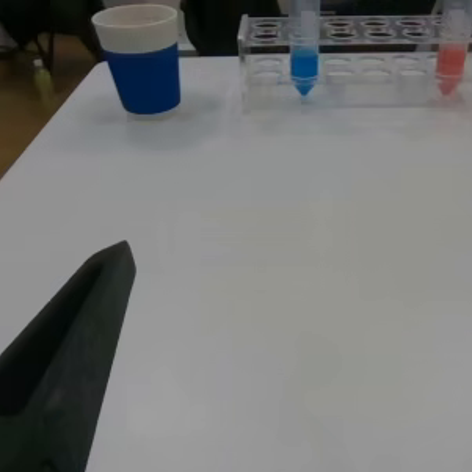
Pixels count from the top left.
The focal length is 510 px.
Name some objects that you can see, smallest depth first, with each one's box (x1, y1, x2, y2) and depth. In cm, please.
- blue and white cup: [93, 5, 180, 116], 44.6 cm
- tube with blue liquid: [290, 0, 320, 96], 46.9 cm
- yellow bottle: [33, 58, 56, 110], 212.6 cm

